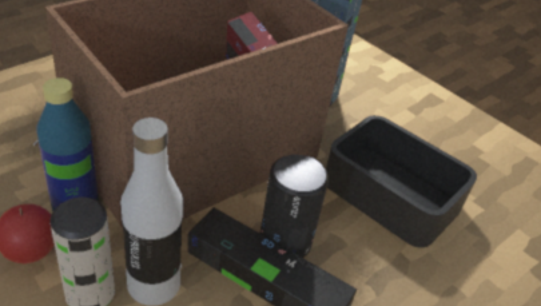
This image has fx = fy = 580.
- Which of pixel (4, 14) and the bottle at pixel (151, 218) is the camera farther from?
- Pixel (4, 14).
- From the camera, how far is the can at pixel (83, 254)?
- Approx. 54.5 centimeters.
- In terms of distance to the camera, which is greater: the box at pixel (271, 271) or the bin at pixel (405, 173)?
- The bin.
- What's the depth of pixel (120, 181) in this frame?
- Approx. 64.4 centimeters.
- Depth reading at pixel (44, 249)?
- Approx. 63.2 centimeters.
